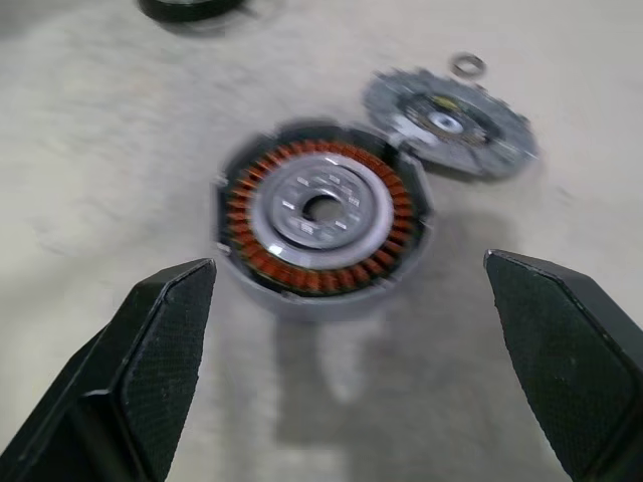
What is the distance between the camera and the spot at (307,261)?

15.2 centimetres

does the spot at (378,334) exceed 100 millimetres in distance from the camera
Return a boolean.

true

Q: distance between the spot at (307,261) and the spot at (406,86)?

12.5 centimetres

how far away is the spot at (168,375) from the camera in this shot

7.2 centimetres

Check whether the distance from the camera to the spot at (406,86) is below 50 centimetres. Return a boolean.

true

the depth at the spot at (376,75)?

23.9 centimetres

